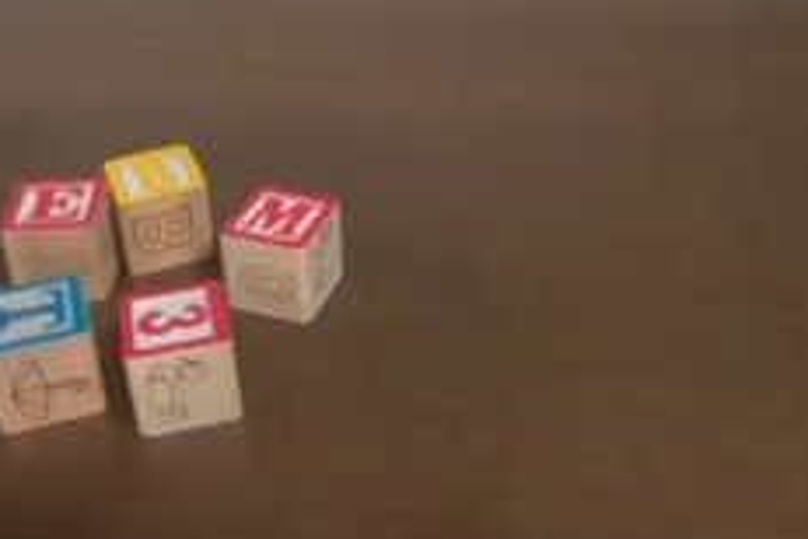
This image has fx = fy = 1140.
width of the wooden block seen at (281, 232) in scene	0.038 meters
